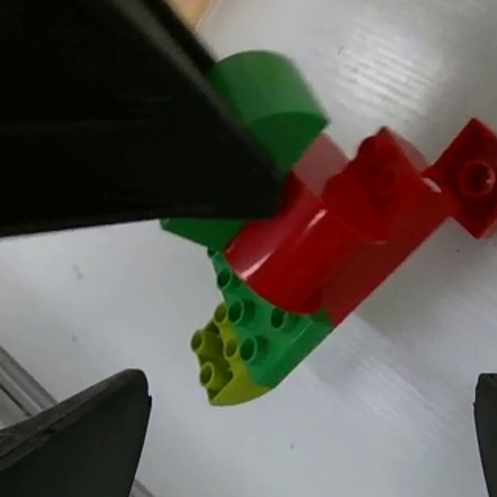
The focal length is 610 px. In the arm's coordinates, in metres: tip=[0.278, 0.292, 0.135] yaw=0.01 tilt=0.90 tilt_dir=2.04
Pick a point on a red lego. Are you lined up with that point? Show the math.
Red lego: at (490, 178)
Spot straight below the gripper: (458, 331)
Offset right in the image ≈ 0.018 m
Offset up in the image ≈ 0.059 m
Image right, in the arm's axes = (cos(yaw), sin(yaw)) = (cos(0.01), sin(0.01)) = (1.000, 0.010)
Image up, in the arm's axes = (-sin(yaw), cos(yaw)) = (-0.010, 1.000)
Move = offset right × image right + offset up × image up = 0.018 × (1.000, 0.010) + 0.059 × (-0.010, 1.000) = (0.017, 0.059) m
Target = tip + move = (0.278, 0.292) + (0.017, 0.059) = (0.295, 0.351) m
Distance to move = √(0.017² + 0.059²) = 0.061 m
Lined up (within 0.02 m)? 0.061 ≥ 0.02, so no
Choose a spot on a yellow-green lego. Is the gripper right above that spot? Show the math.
Yellow-green lego: at (223, 377)
Spot straight below the gripper: (458, 331)
Offset right in the image ≈ -0.060 m
Offset up in the image ≈ -0.011 m
Image right, in the arm's axes = (cos(yaw), sin(yaw)) = (cos(0.01), sin(0.01)) = (1.000, 0.010)
Image up, in the arm's axes = (-sin(yaw), cos(yaw)) = (-0.010, 1.000)
Move = offset right × image right + offset up × image up = -0.060 × (1.000, 0.010) + (-0.011) × (-0.010, 1.000) = (-0.060, -0.012) m
Target = tip + move = (0.278, 0.292) + (-0.060, -0.012) = (0.218, 0.280) m
Distance to move = √((-0.060)² + (-0.012)²) = 0.061 m
Lined up (within 0.02 m)? 0.061 ≥ 0.02, so no
